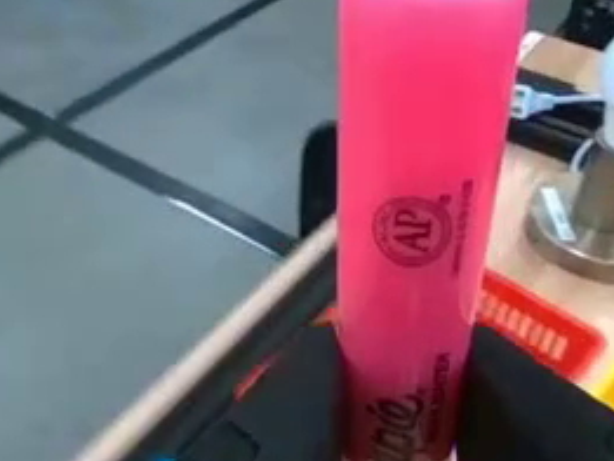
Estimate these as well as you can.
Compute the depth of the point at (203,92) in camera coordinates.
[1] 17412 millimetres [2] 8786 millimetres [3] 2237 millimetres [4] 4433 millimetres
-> [3] 2237 millimetres
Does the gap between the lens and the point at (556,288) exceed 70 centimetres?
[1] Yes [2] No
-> [2] No
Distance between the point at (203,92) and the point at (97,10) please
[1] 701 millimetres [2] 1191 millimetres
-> [1] 701 millimetres
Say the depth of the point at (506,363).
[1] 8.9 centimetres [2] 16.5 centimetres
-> [1] 8.9 centimetres
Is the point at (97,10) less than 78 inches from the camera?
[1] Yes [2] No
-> [2] No
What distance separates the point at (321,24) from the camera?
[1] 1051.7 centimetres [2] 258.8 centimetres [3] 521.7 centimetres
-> [2] 258.8 centimetres
